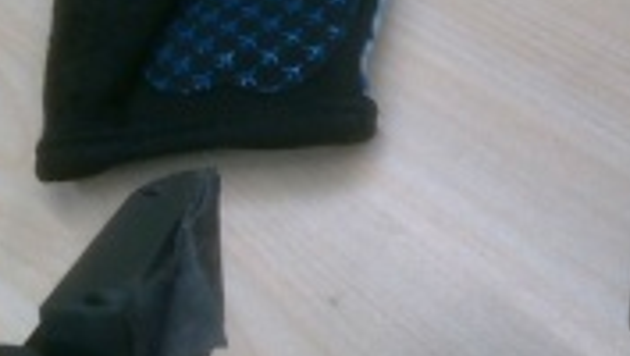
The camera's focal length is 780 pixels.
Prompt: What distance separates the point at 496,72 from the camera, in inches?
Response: about 6.3 in

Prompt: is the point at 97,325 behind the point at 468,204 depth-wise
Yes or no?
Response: no

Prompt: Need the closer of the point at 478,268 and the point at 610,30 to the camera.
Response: the point at 478,268

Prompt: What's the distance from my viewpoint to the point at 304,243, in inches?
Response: about 5.8 in

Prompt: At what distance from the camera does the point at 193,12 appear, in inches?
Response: about 6.8 in

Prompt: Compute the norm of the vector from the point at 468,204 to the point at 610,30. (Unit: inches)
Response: about 2.0 in

